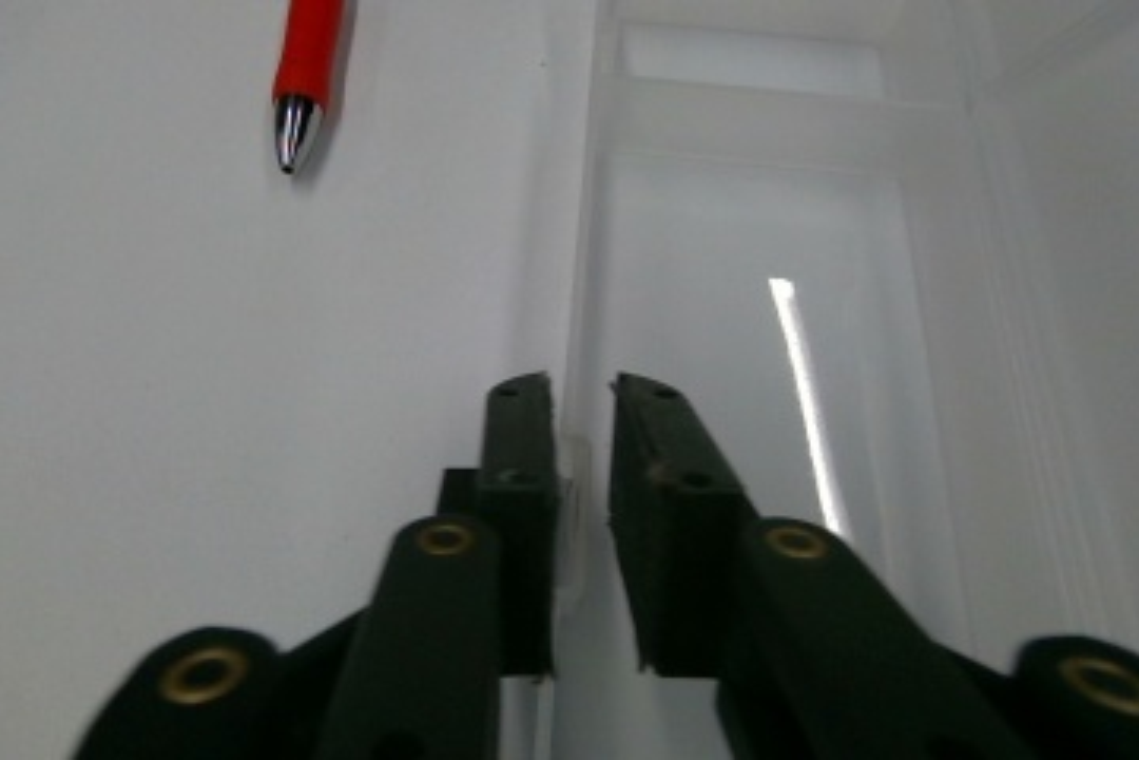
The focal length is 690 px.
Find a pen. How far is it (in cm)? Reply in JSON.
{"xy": [302, 93], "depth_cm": 14.4}
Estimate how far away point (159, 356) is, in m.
0.128
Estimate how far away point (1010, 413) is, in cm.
11.7
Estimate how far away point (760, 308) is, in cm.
13.4
